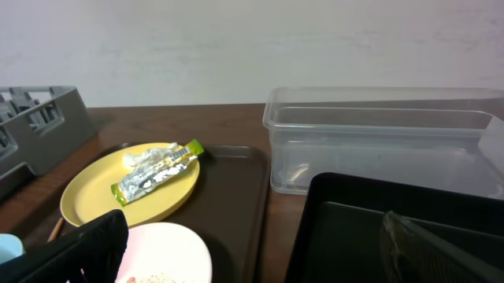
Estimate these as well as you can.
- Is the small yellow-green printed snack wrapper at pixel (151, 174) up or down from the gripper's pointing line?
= down
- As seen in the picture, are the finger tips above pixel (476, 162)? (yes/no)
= no
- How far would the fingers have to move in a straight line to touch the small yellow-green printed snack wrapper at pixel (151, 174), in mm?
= 293
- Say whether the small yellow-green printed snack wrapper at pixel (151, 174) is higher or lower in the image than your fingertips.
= higher
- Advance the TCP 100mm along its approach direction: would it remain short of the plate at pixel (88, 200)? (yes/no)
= yes
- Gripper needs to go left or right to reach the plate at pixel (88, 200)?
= left
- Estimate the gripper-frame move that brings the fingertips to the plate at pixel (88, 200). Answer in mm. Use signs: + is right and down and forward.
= (-224, 151, 211)
